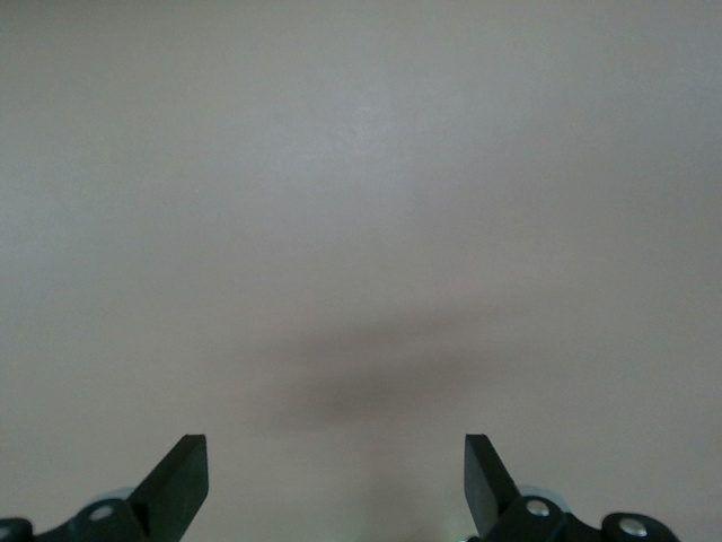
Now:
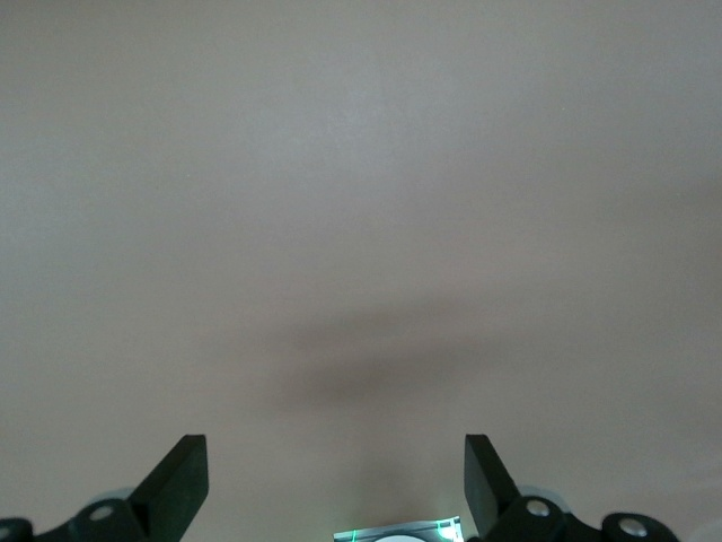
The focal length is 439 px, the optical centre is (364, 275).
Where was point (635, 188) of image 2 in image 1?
[646, 203]
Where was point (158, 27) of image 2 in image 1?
[169, 44]
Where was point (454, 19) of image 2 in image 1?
[463, 37]
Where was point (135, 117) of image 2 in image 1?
[144, 133]
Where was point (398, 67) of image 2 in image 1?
[408, 83]
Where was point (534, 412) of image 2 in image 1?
[546, 431]
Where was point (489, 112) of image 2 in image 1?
[498, 128]
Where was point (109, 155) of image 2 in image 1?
[118, 170]
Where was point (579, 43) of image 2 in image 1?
[587, 60]
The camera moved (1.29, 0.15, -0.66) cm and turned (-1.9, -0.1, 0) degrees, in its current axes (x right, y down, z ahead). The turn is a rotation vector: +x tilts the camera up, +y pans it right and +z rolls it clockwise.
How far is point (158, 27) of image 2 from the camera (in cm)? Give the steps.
Match in image 1: (169, 44)
Lens distortion: small
With the camera's turn undone = (169, 44) rotated by (1.9, 0.1, 0) degrees = (166, 25)
Shift in x = 166 - 158 = 8 px, too small to triangulate
Estimated depth ≈ 54.5 cm
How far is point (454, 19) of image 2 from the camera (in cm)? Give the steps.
Match in image 1: (463, 37)
Lens distortion: small
With the camera's turn undone = (463, 37) rotated by (1.9, 0.1, 0) degrees = (466, 18)
Shift in x = 466 - 454 = 12 px
Pixels from centre = 466 - 364 = 102 px
Depth = (focal length · move right - pixels from centre · move ahead) / shift = (439 · 1.29 - 102 · (-0.66)) / 12 = (566.31 - (-67.32)) / 12 = 633.63 / 12 = 52.8 cm
